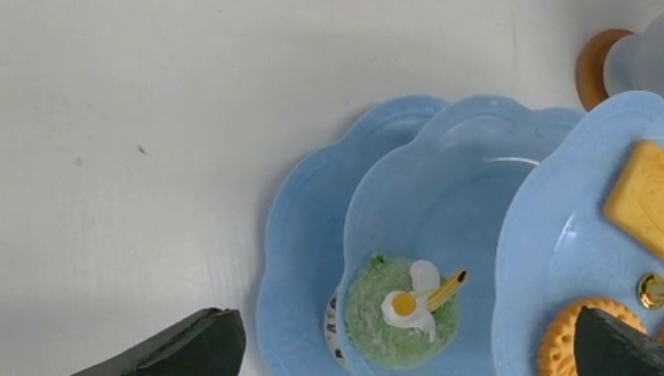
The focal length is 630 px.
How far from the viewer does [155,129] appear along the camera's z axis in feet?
1.314

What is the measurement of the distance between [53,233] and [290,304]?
5.55 inches

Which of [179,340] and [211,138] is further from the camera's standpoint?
[211,138]

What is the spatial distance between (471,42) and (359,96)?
101 mm

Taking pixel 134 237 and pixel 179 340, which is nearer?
pixel 179 340

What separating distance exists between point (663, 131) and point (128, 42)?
313 mm

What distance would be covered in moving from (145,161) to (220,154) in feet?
0.145

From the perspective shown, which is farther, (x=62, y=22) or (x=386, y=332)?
(x=62, y=22)

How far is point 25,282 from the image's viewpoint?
1.207 ft

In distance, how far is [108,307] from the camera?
0.376m

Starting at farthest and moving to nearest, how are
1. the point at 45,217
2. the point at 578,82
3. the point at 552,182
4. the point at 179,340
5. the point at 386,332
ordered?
the point at 578,82
the point at 45,217
the point at 386,332
the point at 552,182
the point at 179,340

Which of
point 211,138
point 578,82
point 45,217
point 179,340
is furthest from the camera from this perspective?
point 578,82

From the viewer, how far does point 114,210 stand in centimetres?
38.6

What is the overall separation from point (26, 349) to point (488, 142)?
0.922 feet

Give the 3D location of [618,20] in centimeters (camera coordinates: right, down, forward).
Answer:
(23.9, -13.9, 50.5)

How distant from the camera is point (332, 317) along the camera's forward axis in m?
0.381

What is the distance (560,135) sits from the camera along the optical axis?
33.8cm

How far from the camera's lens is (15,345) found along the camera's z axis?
0.361 metres

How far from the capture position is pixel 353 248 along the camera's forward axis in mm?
308

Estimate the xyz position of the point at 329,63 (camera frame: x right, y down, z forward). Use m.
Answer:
(0.000, -0.083, 0.436)

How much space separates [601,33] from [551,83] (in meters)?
0.067

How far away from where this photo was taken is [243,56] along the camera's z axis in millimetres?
422

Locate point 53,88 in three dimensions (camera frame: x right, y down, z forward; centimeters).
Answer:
(-16.0, -5.7, 39.1)
